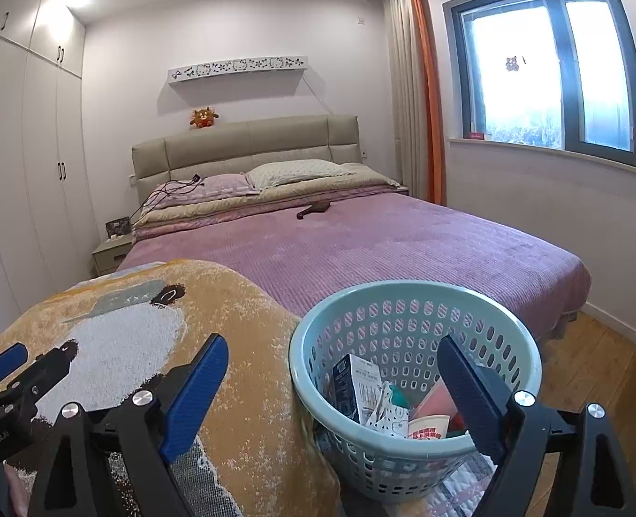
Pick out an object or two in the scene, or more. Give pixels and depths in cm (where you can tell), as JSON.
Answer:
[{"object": "purple bed", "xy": [382, 245], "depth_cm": 101.1}, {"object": "wardrobe", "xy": [17, 170]}, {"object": "pale green perforated basket", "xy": [410, 297], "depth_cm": 38.4}, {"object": "patterned mat", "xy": [429, 512]}]

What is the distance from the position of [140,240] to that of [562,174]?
8.091 ft

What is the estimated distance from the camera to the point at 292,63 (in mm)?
2025

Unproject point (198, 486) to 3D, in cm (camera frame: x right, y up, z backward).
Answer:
(-8.2, -14.8, -13.3)

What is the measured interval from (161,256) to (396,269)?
0.972 metres

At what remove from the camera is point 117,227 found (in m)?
1.983

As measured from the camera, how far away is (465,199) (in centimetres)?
201.0

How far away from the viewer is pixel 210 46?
1.792 meters

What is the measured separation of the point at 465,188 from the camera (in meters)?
1.985

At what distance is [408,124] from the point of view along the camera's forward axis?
2236 millimetres

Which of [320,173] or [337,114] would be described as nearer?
[320,173]

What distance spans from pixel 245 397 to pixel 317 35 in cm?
281.4

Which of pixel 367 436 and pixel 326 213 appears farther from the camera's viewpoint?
pixel 326 213

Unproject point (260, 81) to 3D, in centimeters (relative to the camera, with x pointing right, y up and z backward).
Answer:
(-50.1, 148.0, -206.3)

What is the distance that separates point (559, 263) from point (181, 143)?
2.352m

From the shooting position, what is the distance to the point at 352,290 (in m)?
0.374

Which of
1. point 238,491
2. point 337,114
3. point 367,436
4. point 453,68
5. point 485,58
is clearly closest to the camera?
point 238,491

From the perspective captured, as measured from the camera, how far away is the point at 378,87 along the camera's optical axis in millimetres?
2396
